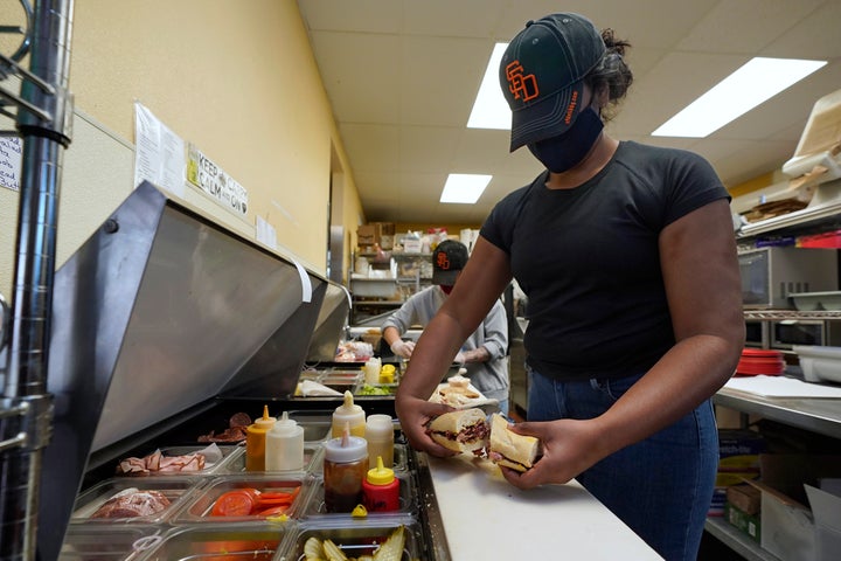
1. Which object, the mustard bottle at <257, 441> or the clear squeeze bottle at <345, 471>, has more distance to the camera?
mustard bottle
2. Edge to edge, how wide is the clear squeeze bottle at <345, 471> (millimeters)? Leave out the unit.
60
